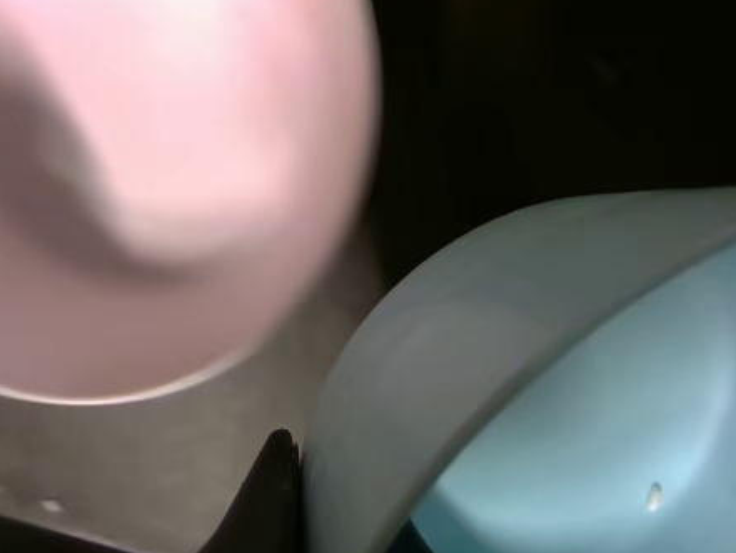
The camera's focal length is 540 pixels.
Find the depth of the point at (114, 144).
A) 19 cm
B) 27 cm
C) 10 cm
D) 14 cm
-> D) 14 cm
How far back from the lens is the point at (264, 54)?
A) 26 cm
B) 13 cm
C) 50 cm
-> B) 13 cm
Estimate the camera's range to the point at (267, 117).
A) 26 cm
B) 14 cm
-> B) 14 cm
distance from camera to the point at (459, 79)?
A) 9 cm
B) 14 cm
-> B) 14 cm
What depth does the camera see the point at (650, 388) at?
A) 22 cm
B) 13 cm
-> B) 13 cm
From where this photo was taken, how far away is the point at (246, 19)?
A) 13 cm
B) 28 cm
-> A) 13 cm
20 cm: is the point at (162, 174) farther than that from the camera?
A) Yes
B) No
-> B) No
